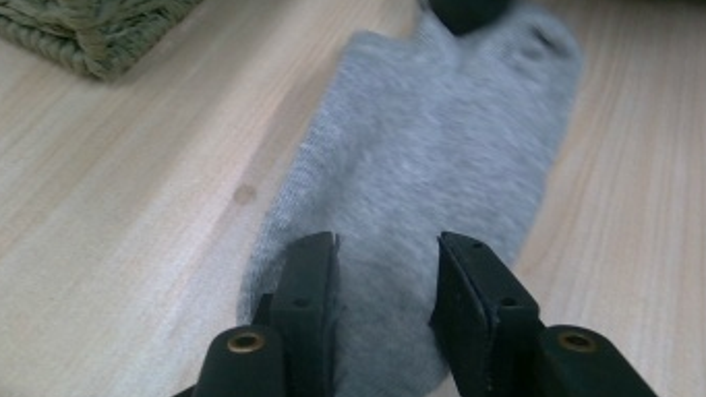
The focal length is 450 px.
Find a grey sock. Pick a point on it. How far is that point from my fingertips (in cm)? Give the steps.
Where the fingertips would meet: at (385, 267), depth: about 11.2 cm
Grey sock: at (427, 151), depth: about 12.2 cm
Ahead = object depth - fingertip depth = 12.2 - 11.2 = 1.0 cm
Right of the fingertips: about 1.2 cm
Down from the fingertips: about -3.1 cm
Straight-line distance = sqrt(ahead^2 + right^2 + down^2) = sqrt(1.0^2 + 1.2^2 + (-3.1)^2) = 3.5 cm
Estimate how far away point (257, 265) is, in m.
0.09
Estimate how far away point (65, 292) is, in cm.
10.2
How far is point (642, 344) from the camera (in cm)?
12.5
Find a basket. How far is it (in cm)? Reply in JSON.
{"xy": [92, 29], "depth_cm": 11.2}
